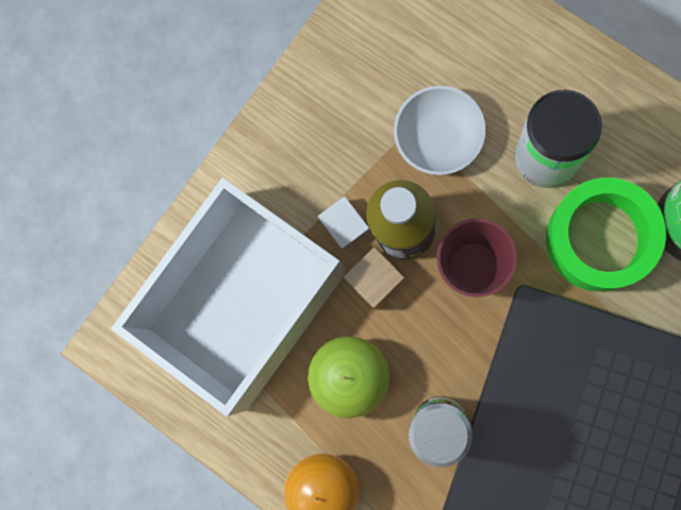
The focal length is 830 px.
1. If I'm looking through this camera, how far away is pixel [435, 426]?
68.7 centimeters
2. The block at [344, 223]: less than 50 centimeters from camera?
no
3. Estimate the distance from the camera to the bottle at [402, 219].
70.1 centimeters
